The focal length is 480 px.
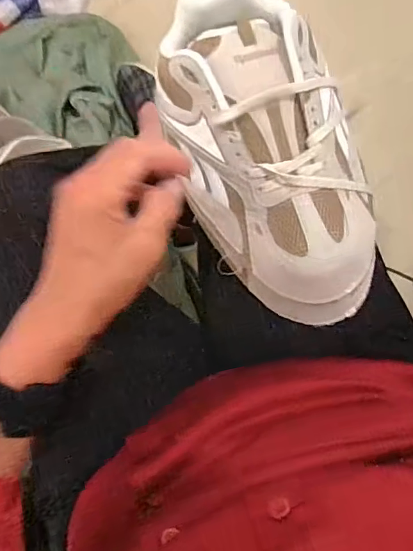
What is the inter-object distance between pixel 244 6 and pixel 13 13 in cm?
75.5

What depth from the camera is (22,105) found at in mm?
893

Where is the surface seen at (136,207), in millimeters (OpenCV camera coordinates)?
(-40, -43, 301)

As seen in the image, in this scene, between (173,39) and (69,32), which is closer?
(173,39)

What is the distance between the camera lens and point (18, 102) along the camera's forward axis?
89.6 centimetres

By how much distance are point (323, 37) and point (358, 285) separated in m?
0.744

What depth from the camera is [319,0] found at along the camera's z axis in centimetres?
92.2

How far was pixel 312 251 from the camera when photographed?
0.383 m

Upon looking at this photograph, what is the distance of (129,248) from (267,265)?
0.512ft

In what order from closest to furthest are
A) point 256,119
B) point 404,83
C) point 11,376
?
point 11,376
point 256,119
point 404,83

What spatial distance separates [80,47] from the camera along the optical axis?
0.929 meters

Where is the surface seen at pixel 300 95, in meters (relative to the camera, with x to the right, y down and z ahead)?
(0.078, -0.147, 0.380)

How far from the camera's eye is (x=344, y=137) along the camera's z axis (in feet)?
1.378

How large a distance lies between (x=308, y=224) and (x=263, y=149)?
0.238ft

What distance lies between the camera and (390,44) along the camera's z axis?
2.905 feet

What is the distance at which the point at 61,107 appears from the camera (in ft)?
2.833

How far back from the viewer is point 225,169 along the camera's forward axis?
1.315 ft

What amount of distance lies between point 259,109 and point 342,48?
2.269ft

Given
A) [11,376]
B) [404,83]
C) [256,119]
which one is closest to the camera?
[11,376]

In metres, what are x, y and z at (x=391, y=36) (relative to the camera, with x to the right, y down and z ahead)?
(0.357, -0.460, 0.878)

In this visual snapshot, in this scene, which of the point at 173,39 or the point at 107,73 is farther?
the point at 107,73

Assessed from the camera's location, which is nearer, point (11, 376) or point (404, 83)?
point (11, 376)

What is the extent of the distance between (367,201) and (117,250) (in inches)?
9.51
